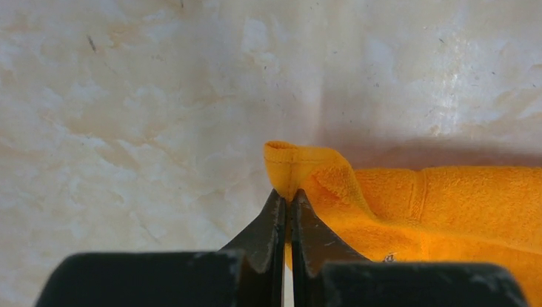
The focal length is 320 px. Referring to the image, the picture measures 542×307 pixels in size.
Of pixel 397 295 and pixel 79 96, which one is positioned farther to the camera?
pixel 79 96

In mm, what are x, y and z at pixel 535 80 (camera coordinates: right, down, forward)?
(138, -38, 157)

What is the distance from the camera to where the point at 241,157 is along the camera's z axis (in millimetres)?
193

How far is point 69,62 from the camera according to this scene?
0.604ft

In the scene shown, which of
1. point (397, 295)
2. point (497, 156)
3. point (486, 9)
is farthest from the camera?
point (497, 156)

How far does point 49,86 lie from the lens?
191 millimetres

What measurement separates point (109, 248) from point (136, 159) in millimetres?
78

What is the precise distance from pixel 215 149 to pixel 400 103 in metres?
0.109

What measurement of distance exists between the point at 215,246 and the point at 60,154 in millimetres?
114

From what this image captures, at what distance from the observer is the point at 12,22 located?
17.9 centimetres

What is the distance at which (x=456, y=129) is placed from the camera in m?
0.172

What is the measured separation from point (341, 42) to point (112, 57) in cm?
12.4

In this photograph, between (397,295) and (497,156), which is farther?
(497,156)

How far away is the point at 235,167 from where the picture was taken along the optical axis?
197mm

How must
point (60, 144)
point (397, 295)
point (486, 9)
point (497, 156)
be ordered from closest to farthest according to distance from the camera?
point (397, 295)
point (486, 9)
point (497, 156)
point (60, 144)

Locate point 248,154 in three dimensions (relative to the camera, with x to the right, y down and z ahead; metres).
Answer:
(-0.013, 0.001, 0.192)

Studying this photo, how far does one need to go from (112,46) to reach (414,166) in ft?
0.598

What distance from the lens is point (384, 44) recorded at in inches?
6.30

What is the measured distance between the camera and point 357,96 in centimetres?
17.1

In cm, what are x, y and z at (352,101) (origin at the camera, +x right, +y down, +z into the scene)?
(4.4, -2.8, 17.3)

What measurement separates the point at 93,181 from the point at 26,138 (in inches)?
1.84

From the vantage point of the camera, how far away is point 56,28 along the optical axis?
0.582 feet
